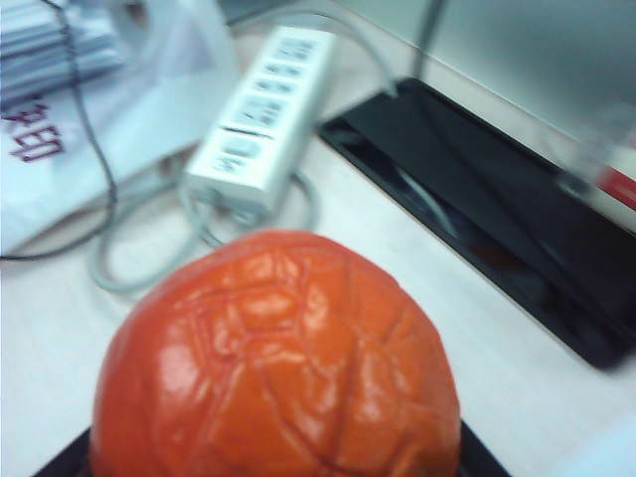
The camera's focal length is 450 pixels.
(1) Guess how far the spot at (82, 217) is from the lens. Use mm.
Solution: Approximately 330 millimetres.
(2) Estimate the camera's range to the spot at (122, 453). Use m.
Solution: Approximately 0.067 metres.
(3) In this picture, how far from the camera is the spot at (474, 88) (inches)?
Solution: Approximately 15.9 inches.
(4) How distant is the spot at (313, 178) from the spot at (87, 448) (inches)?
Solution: Approximately 11.1 inches.
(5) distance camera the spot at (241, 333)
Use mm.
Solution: Approximately 71 millimetres.
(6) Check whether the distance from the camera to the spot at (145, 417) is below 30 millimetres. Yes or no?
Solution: No.
